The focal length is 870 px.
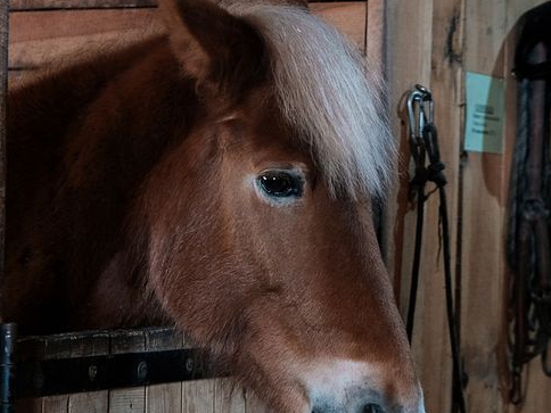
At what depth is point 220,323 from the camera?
4.50 feet

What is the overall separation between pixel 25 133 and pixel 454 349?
1.14 meters

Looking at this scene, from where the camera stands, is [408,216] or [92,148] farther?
[408,216]

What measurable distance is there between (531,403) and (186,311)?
154 cm

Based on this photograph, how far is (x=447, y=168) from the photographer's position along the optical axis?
2.26m

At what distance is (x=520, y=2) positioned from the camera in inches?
99.6

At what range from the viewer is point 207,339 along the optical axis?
138 centimetres

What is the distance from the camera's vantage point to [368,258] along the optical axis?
1.32 metres

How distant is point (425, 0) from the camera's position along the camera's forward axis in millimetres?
2103

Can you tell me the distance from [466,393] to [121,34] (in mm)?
1296

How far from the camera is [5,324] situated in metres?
1.02

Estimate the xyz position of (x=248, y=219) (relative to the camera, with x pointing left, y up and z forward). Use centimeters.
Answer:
(4, -2, 134)

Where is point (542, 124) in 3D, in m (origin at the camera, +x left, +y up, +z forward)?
(-0.77, 0.24, 2.56)

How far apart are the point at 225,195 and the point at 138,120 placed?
0.84 ft

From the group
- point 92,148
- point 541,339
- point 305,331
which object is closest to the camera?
point 305,331

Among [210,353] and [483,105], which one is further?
[483,105]

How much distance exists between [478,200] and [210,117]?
118cm

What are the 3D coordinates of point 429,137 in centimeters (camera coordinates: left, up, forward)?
(-36, 16, 204)

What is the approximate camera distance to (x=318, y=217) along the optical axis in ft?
4.33

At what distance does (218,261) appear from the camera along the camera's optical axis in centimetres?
137

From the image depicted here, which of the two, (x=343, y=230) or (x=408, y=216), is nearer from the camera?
(x=343, y=230)

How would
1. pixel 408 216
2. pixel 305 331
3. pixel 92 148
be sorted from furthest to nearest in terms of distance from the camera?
pixel 408 216 > pixel 92 148 > pixel 305 331

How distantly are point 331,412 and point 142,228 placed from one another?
46 centimetres
